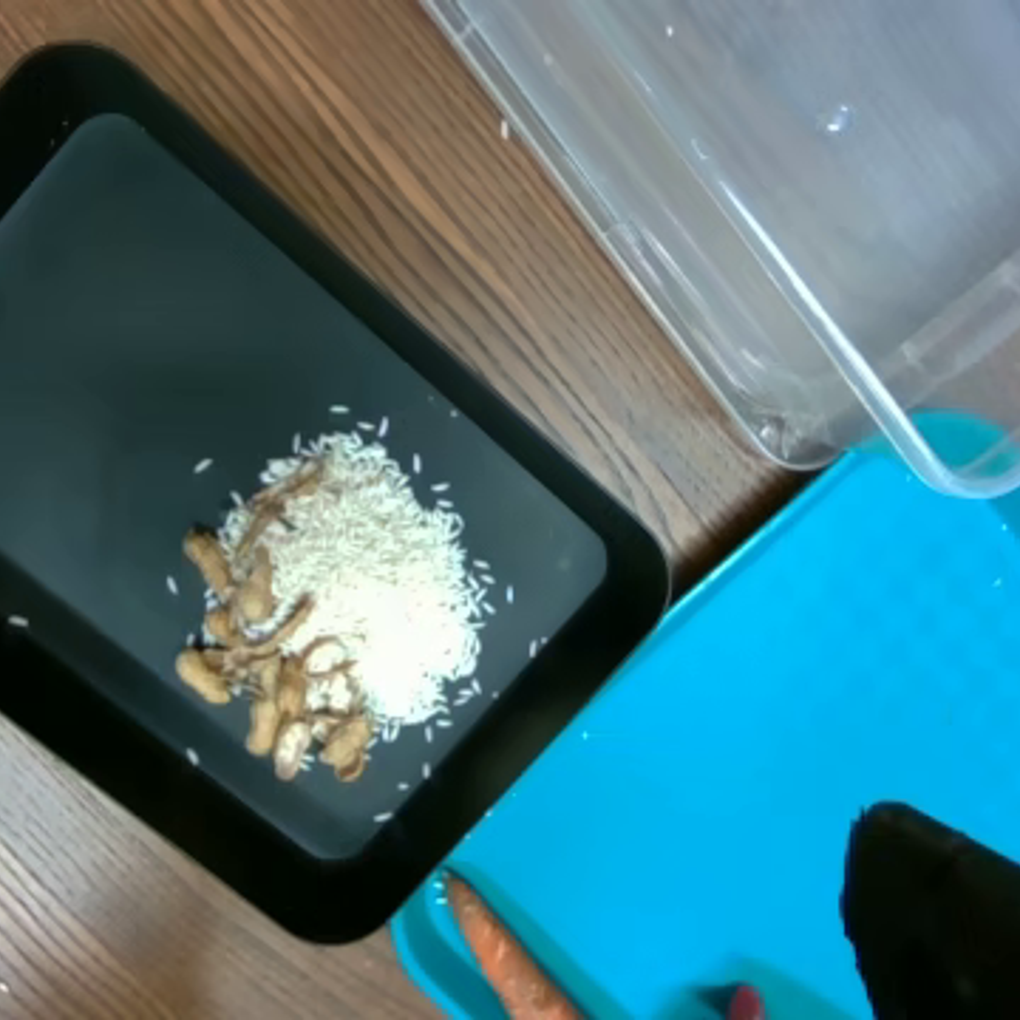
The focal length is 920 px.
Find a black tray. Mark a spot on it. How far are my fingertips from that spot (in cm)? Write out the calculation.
Where the fingertips would meet: pixel (402, 838), depth ≈ 9.5 cm
Black tray: pixel (97, 324), depth ≈ 32.4 cm
Forward = object depth − fingertip depth = 32.4 − 9.5 = 22.9 cm
Right of the fingertips ≈ -11.0 cm
Down from the fingertips ≈ -10.0 cm
Straight-line distance = √(forward² + right² + down²) = √(22.9² + (-11.0)² + (-10.0)²) = 27.3 cm
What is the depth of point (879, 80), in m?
0.331
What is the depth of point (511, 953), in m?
0.352
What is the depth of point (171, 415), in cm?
32.9
